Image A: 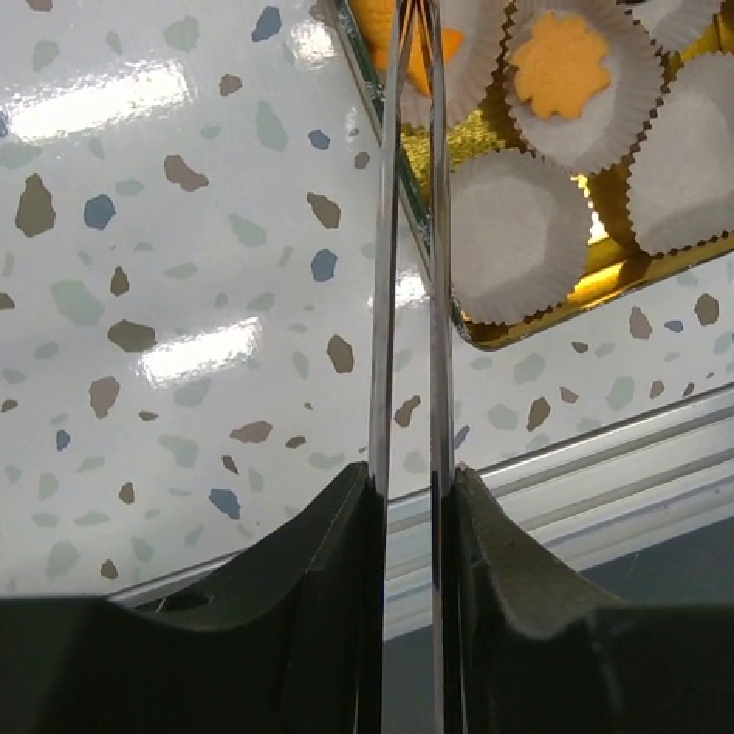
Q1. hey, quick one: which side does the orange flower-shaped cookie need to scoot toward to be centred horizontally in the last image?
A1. left

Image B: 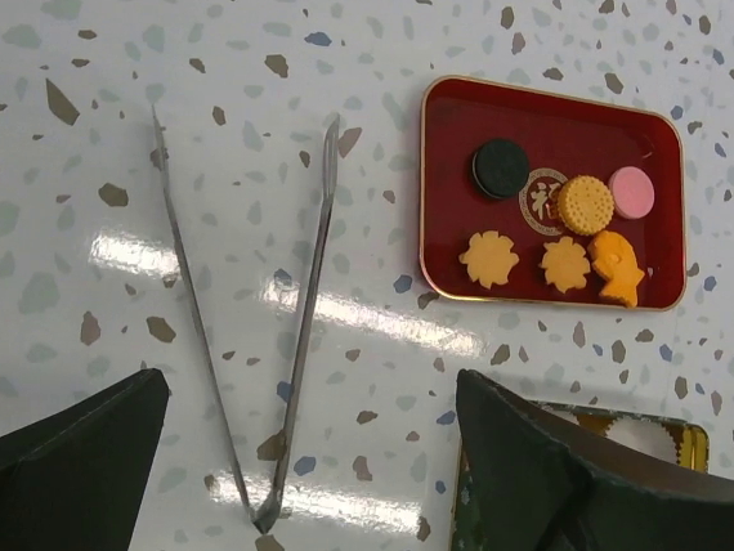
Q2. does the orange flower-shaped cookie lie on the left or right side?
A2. right

